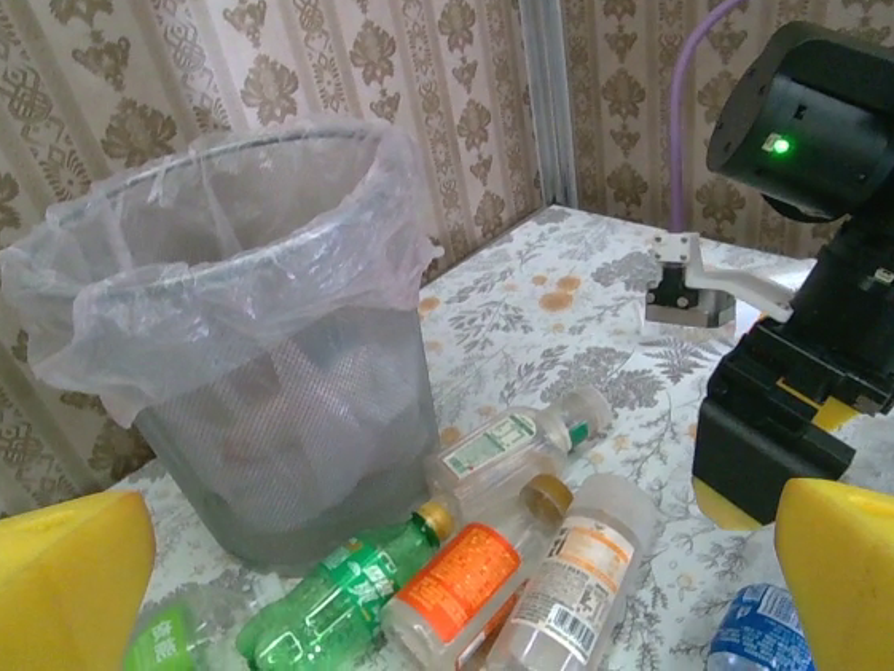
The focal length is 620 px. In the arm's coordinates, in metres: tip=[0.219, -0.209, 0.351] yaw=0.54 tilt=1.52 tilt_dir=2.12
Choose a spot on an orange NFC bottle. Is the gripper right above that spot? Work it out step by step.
Orange NFC bottle: pixel (458, 600)
Spot straight below the gripper: below the image
Error right in the image ≈ -0.050 m
Error up in the image ≈ 0.176 m
Image right, in the arm's axes = (cos(yaw), sin(yaw)) = (cos(0.54), sin(0.54)) = (0.858, 0.514)
Image up, in the arm's axes = (-sin(yaw), cos(yaw)) = (-0.514, 0.858)
Move = error right * image right + error up * image up = -0.050 * (0.858, 0.514) + 0.176 * (-0.514, 0.858) = (-0.133, 0.125) m
New position = tip + move = (0.219, -0.209) + (-0.133, 0.125) = (0.086, -0.084) m
Length of the move = sqrt((-0.133)^2 + 0.125^2) = 0.183 m
Lined up (within 0.02 m)? 0.183 >= 0.02, so no
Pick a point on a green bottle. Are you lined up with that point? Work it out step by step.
Green bottle: pixel (325, 622)
Spot straight below the gripper: below the image
Error right in the image ≈ -0.136 m
Error up in the image ≈ 0.177 m
Image right, in the arm's axes = (cos(yaw), sin(yaw)) = (cos(0.54), sin(0.54)) = (0.858, 0.514)
Image up, in the arm's axes = (-sin(yaw), cos(yaw)) = (-0.514, 0.858)
Move = error right * image right + error up * image up = -0.136 * (0.858, 0.514) + 0.177 * (-0.514, 0.858) = (-0.208, 0.082) m
New position = tip + move = (0.219, -0.209) + (-0.208, 0.082) = (0.011, -0.127) m
Length of the move = sqrt((-0.208)^2 + 0.082^2) = 0.224 m
Lined up (within 0.02 m)? 0.224 >= 0.02, so no
